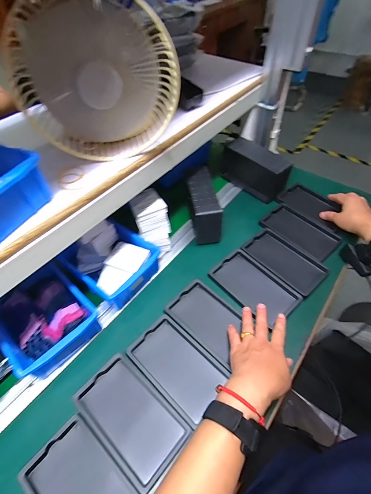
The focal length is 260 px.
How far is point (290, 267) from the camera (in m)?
0.542
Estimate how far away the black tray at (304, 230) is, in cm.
60.3
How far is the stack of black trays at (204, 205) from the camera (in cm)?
59.8
